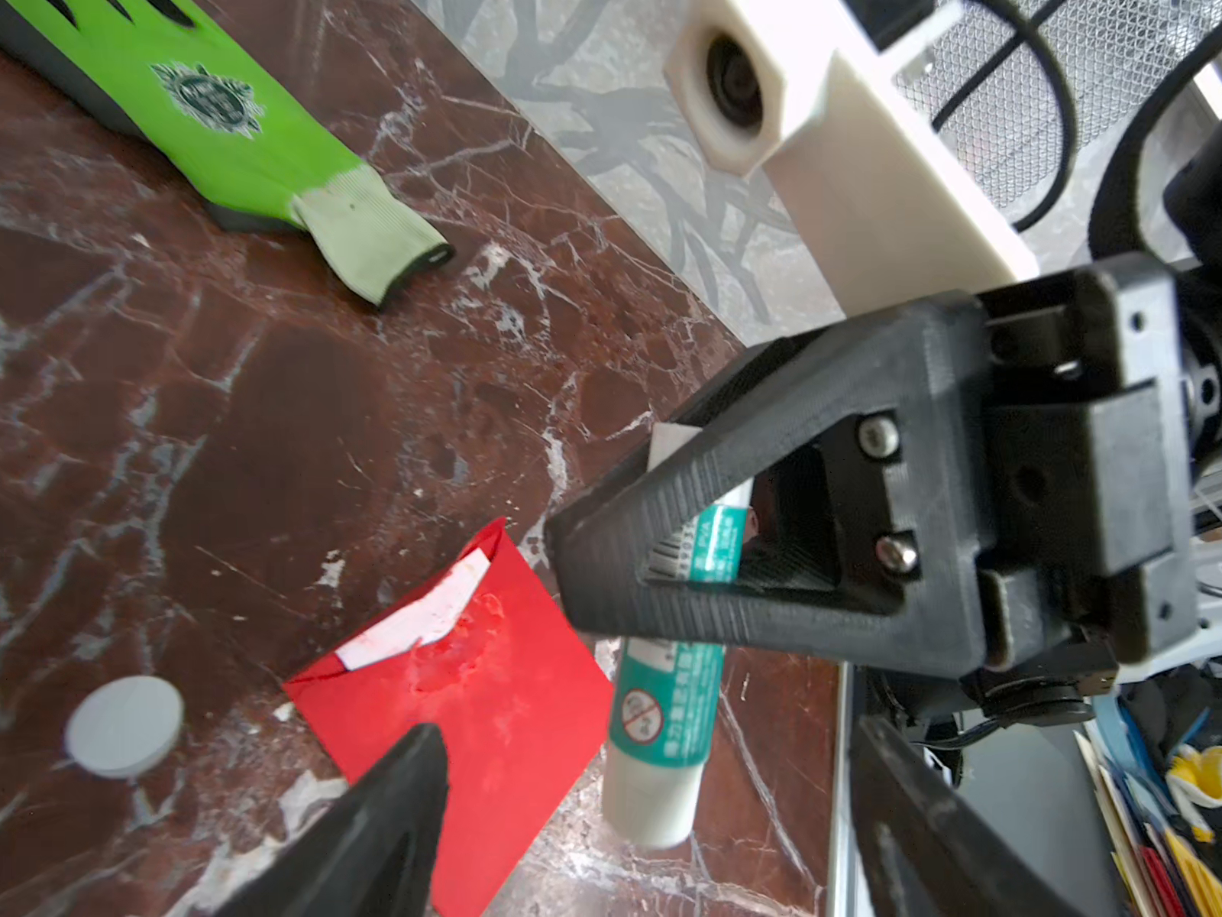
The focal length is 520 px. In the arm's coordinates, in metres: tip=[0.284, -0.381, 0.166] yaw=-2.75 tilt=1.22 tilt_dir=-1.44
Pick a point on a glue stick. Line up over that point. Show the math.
Glue stick: at (661, 714)
Where the gripper would land: (615, 757)
Error right in the image ~ 0.005 m
Error up in the image ~ 0.007 m
Image right, in the arm's axes = (cos(yaw), sin(yaw)) = (cos(-2.75), sin(-2.75)) = (-0.924, -0.382)
Image up, in the arm's axes = (-sin(yaw), cos(yaw)) = (0.382, -0.924)
Move = error right * image right + error up * image up = 0.005 * (-0.924, -0.382) + 0.007 * (0.382, -0.924) = (-0.002, -0.008) m
Goal = tip + move = (0.284, -0.381) + (-0.002, -0.008) = (0.282, -0.389) m
Length of the move = sqrt((-0.002)**2 + (-0.008)**2) = 0.008 m
Lined up before the move (within 0.02 m)? 0.008 < 0.02, so yes
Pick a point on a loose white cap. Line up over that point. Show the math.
Loose white cap: at (125, 726)
Where the gripper would land: (615, 757)
Error right in the image ~ -0.093 m
Error up in the image ~ 0.017 m
Image right, in the arm's axes = (cos(yaw), sin(yaw)) = (cos(-2.75), sin(-2.75)) = (-0.924, -0.382)
Image up, in the arm's axes = (-sin(yaw), cos(yaw)) = (0.382, -0.924)
Move = error right * image right + error up * image up = -0.093 * (-0.924, -0.382) + 0.017 * (0.382, -0.924) = (0.092, 0.020) m
Goal = tip + move = (0.284, -0.381) + (0.092, 0.020) = (0.376, -0.361) m
Length of the move = sqrt(0.092**2 + 0.020**2) = 0.094 m
Lined up before the move (within 0.02 m)? 0.094 >= 0.02, so no
